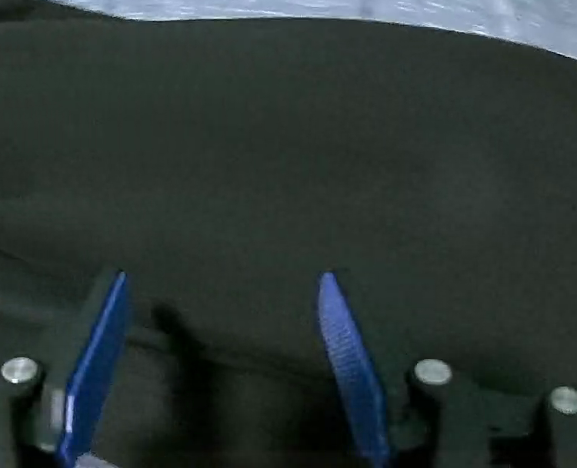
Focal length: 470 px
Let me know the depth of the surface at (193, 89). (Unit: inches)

7 inches

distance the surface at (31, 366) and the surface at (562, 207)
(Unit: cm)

18 centimeters

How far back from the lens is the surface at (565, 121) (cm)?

18 centimeters

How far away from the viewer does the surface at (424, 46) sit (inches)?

7 inches

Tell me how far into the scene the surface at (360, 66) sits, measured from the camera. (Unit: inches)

7 inches

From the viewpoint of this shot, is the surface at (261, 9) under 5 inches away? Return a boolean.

False

